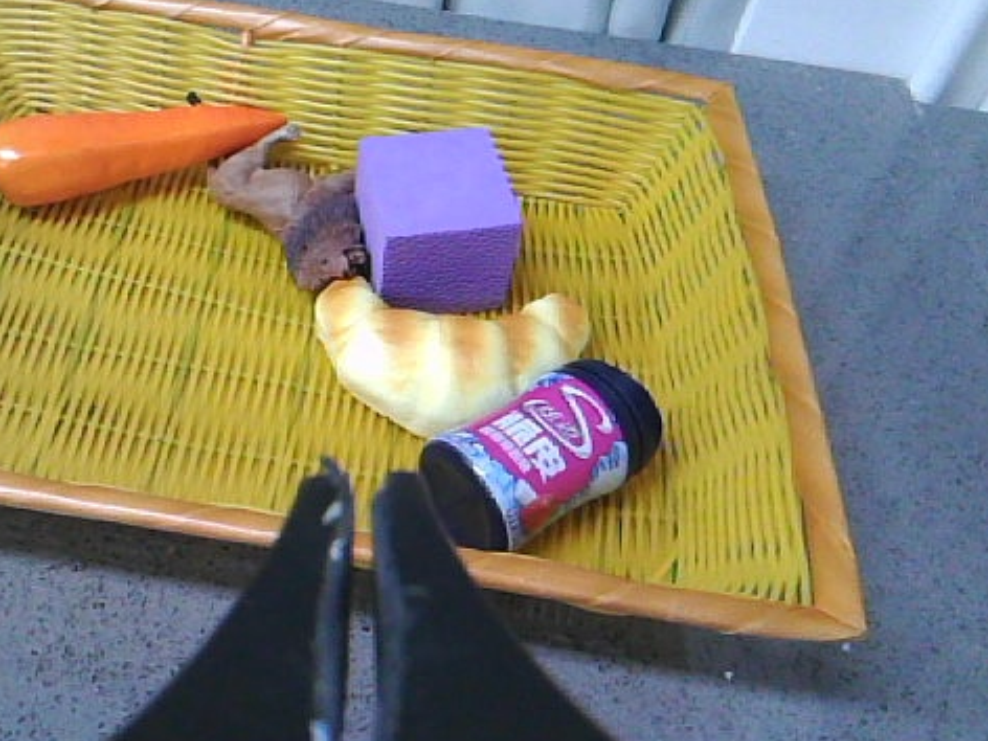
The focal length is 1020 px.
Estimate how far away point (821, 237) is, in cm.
54.6
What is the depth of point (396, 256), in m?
0.426
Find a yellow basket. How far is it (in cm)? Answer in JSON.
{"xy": [105, 354], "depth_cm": 43.2}
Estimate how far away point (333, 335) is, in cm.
42.2
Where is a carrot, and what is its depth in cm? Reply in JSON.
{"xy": [45, 155], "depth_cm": 46.2}
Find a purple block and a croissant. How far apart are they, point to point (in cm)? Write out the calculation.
Purple block: pixel (440, 208), depth ≈ 42.9 cm
Croissant: pixel (425, 369), depth ≈ 39.8 cm
Difference across the image ≈ 6.5 cm
Depth difference = 42.9 - 39.8 = 3.1 cm
Distance = √(difference across the image² + depth difference²) = √(6.5² + 3.1²) = 7.2 cm
